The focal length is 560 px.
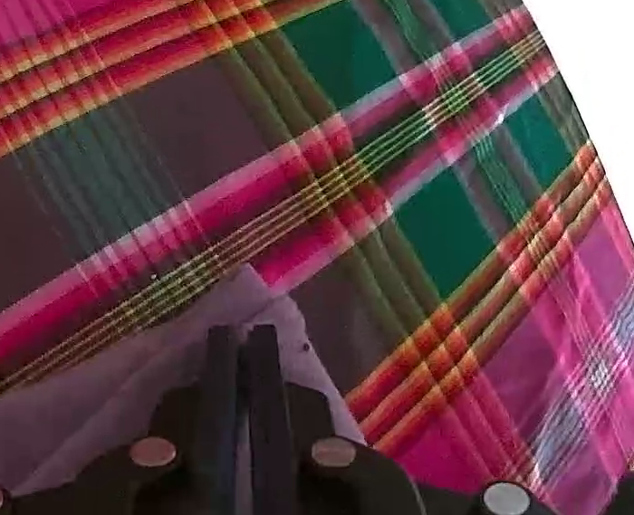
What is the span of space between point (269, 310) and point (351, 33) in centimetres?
11.4

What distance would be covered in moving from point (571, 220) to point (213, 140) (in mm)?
173

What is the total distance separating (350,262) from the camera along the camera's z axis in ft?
0.597

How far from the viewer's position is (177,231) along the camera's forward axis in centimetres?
15.6

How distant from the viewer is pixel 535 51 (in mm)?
257

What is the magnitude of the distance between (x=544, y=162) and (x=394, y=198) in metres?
0.095

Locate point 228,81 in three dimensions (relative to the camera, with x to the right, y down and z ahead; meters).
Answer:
(-0.028, -0.057, 0.171)

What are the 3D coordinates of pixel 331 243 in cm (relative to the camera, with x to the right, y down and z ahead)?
(0.5, -0.5, 17.9)

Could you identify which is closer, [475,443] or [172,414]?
[172,414]

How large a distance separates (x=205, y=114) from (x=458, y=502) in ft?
0.436

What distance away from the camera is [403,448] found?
18.1cm

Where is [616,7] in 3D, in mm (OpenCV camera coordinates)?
(626, -476, 928)

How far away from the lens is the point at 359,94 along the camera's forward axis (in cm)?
19.5

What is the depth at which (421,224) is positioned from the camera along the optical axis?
0.199 metres

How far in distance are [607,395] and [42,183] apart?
25.6cm

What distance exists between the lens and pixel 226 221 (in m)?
0.164

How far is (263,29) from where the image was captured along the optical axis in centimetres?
18.1

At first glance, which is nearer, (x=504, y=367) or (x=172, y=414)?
(x=172, y=414)

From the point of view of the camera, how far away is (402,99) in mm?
205

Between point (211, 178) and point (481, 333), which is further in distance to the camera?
point (481, 333)

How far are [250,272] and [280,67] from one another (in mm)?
74

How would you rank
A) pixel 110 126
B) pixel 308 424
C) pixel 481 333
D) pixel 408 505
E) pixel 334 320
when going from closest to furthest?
pixel 408 505 < pixel 308 424 < pixel 110 126 < pixel 334 320 < pixel 481 333

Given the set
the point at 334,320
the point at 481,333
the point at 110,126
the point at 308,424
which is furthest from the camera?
the point at 481,333
